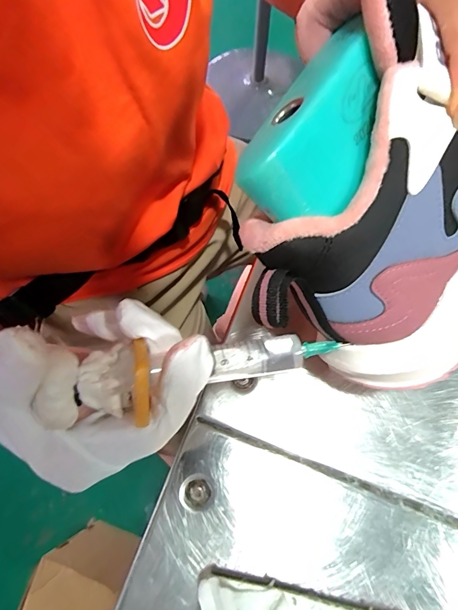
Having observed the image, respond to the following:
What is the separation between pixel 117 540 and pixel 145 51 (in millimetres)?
983

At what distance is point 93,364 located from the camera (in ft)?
0.526

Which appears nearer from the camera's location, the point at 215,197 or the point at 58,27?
the point at 58,27

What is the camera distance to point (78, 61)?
0.668 feet

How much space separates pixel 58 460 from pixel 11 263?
0.153 meters

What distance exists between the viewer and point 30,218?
22.1 cm

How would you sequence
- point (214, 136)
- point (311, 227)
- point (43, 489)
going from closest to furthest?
point (311, 227), point (214, 136), point (43, 489)

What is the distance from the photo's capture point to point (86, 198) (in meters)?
0.240

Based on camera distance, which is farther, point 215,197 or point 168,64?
point 215,197

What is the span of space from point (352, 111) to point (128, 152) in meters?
0.155

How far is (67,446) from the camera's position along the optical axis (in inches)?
6.44

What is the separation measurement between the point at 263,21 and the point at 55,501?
1.455m

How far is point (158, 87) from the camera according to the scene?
236 mm

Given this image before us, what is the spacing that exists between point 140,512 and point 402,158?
0.972 meters

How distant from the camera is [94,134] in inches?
8.94

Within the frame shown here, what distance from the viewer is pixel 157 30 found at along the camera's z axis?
0.217m

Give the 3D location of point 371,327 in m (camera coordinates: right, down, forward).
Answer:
(0.065, 0.010, 0.172)

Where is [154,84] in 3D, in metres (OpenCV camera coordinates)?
(-0.045, -0.135, 0.233)

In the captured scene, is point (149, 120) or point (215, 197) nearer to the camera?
point (149, 120)

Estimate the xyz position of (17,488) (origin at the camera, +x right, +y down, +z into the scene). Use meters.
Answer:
(-0.527, 0.458, 0.945)

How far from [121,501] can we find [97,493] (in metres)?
0.062

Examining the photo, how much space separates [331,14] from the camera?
16.0 centimetres

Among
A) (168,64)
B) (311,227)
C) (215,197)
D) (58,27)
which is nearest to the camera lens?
(311,227)
